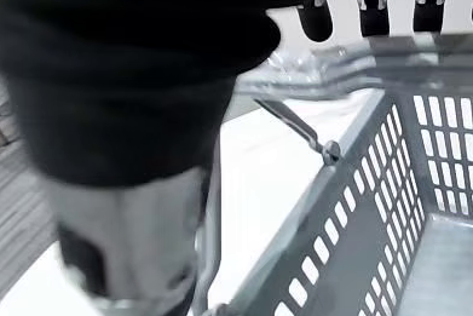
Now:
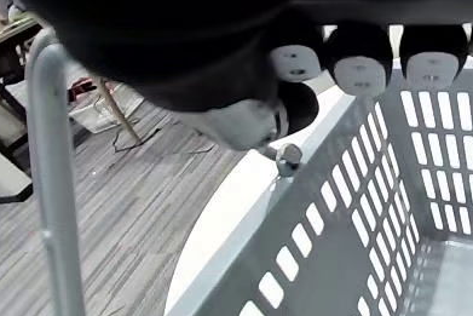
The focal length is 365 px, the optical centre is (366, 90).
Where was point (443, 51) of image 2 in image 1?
moved
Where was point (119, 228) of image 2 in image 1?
out of view
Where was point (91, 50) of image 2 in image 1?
on the gripper
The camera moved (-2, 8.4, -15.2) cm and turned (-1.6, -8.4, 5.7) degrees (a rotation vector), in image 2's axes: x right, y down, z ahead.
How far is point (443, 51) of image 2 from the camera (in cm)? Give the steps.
Match in image 1: it moved, so can't triangulate
Depth ~ 8.2 cm
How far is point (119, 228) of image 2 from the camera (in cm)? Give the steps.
Match in image 1: out of view, so can't triangulate
Depth ~ 171.6 cm
